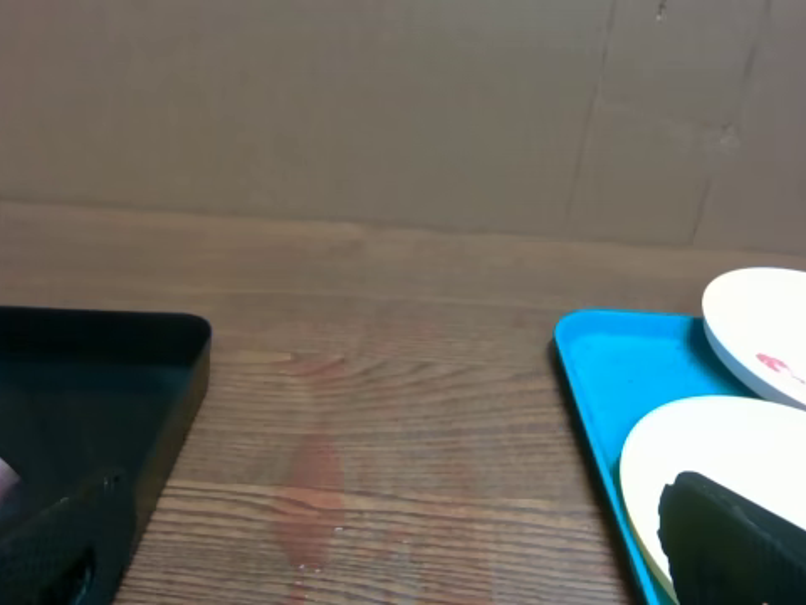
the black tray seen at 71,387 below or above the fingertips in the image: Above.
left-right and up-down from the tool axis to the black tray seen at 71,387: 8.4 in to the left; 5.2 in down.
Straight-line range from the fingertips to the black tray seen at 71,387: 13.2 in.
